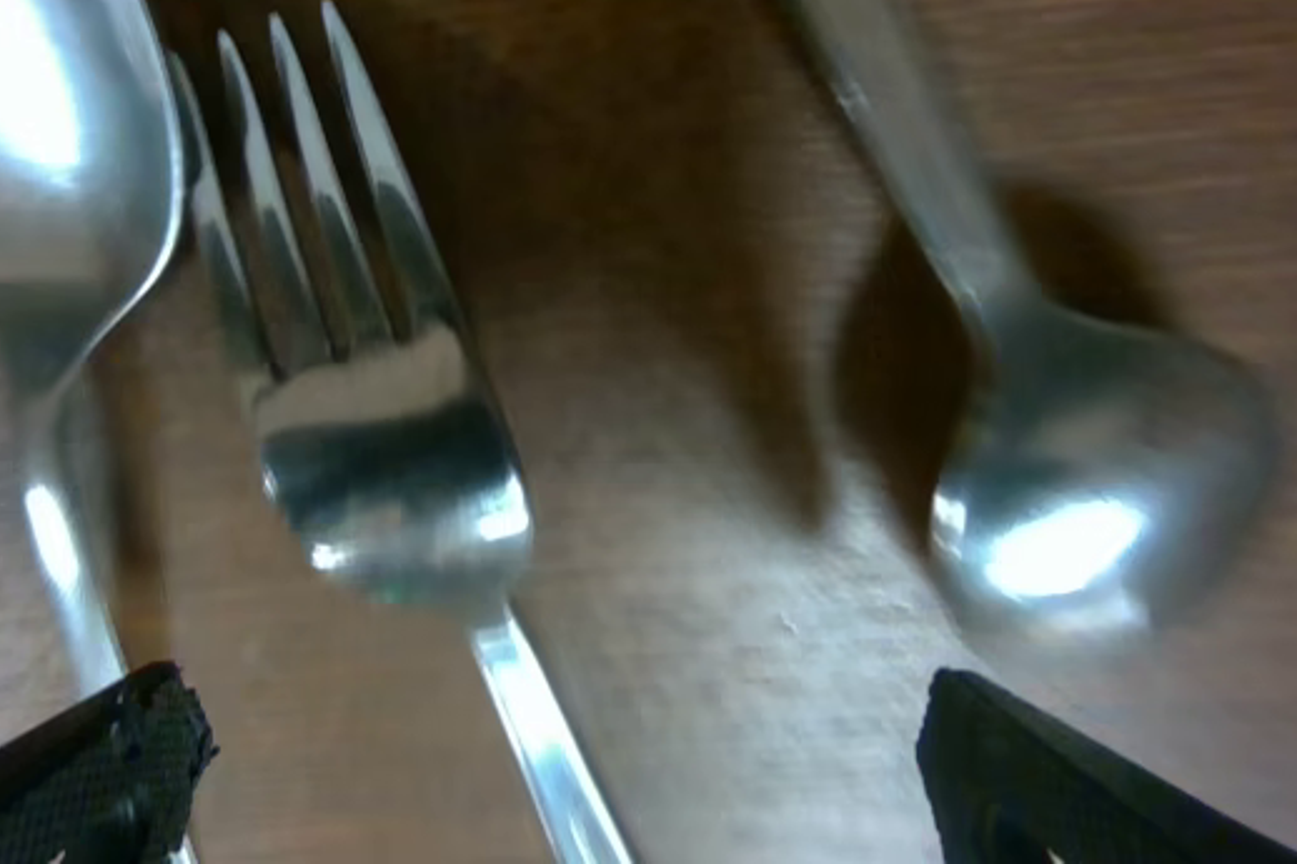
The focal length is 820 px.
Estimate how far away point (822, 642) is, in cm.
11.7
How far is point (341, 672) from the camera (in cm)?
11.7
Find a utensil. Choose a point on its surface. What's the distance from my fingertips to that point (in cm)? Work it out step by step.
Where the fingertips would meet: pixel (551, 708), depth ≈ 9.5 cm
Utensil: pixel (391, 474), depth ≈ 9.3 cm
Ahead = object depth − fingertip depth = 9.3 − 9.5 = -0.2 cm
Right of the fingertips ≈ -1.8 cm
Down from the fingertips ≈ -2.7 cm
Distance = √(ahead² + right² + down²) = √((-0.2)² + (-1.8)² + (-2.7)²) = 3.3 cm
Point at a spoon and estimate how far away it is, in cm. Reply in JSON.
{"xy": [1107, 467], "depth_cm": 9.7}
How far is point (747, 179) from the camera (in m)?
0.09
